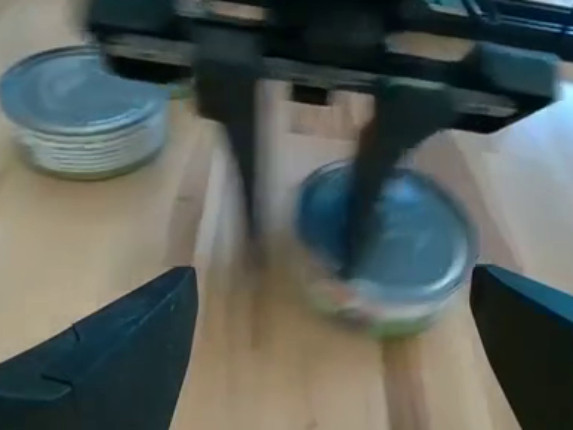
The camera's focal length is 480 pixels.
### i need the depth for the spot at (267, 200)
Use a full sentence.
The camera sees the spot at (267, 200) at a depth of 26.6 cm.

### Distance from camera: which is greater, the spot at (550, 282) or the spot at (258, 31)? Use a full sentence.
Between the spot at (550, 282) and the spot at (258, 31), the object deeper in the scene is the spot at (550, 282).

### depth from camera for the spot at (54, 31)
Use a full sentence.
Seen from the camera, the spot at (54, 31) lies at a depth of 36.0 cm.

### Guess how far the spot at (326, 116) is from the lens. Use a full sentence.
From the viewpoint of this photo, the spot at (326, 116) is 33.0 cm away.

